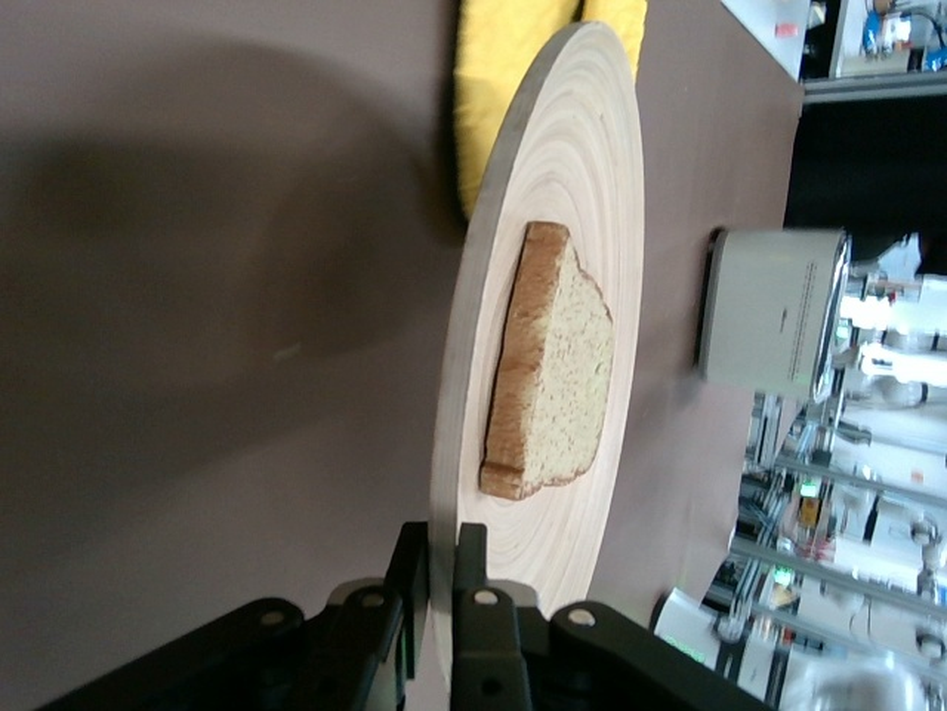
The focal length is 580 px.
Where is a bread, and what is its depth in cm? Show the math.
Location: (555, 371)
Edges: (533, 493), (574, 249)
Apparent span = √((574 - 533)² + (493 - 249)²) = 247 px
True span ≈ 8.9 cm
Distance from the camera = focal length · true span / apparent span = 580 · 8.9 / 247 = 20.9 cm
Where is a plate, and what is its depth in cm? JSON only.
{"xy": [592, 208], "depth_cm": 24.8}
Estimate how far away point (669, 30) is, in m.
0.614
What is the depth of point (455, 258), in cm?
37.3
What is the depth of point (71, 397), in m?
0.203
